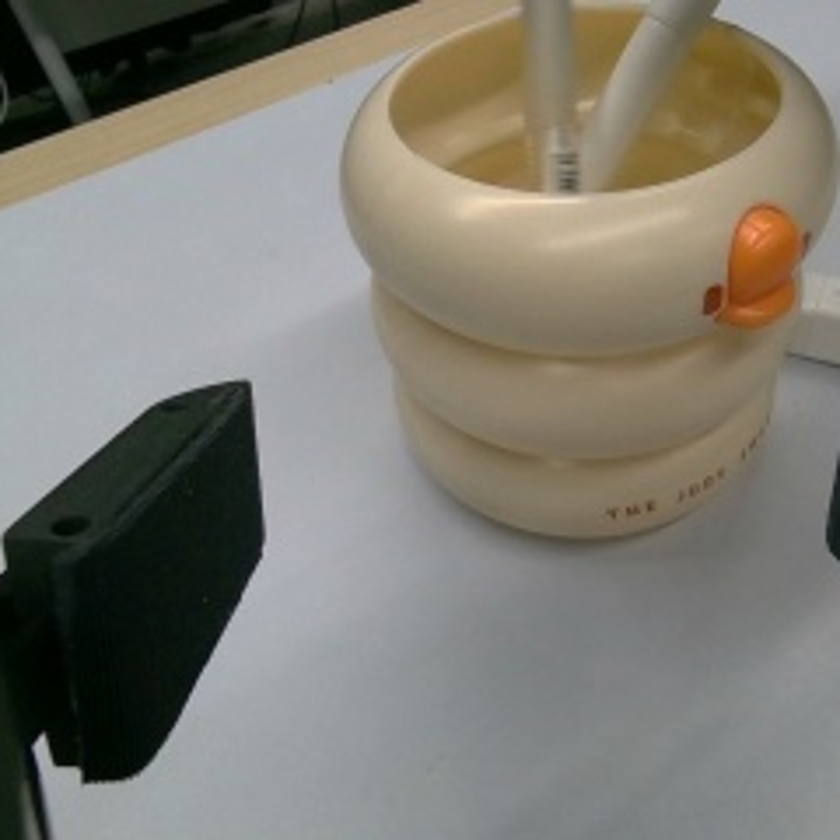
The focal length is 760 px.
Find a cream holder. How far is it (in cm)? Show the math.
Pixel: (586, 379)
Opposite edges: (377, 273), (797, 281)
Size in the image = sqrt((797 - 377)^2 + (281 - 273)^2) = 420 px
Actual size: about 7.8 cm
Depth = focal length * actual size / size in the image = 760 * 7.8 / 420 = 14.1 cm
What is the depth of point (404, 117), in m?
0.164
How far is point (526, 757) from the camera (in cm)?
16.3
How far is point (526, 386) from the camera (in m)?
0.152
